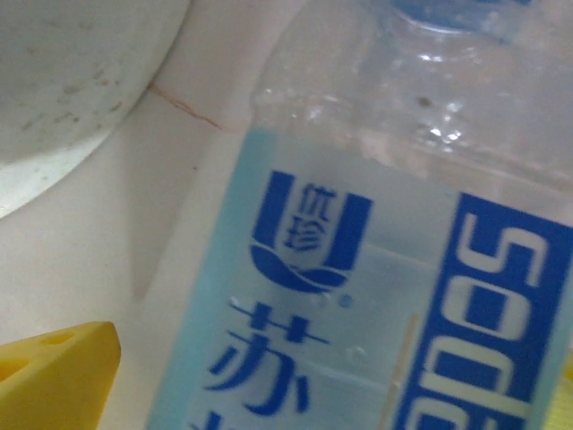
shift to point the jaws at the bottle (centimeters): 2.6 right, 5.1 up
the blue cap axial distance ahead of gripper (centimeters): 4.3
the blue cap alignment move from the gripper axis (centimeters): 4.7 right, 7.8 up
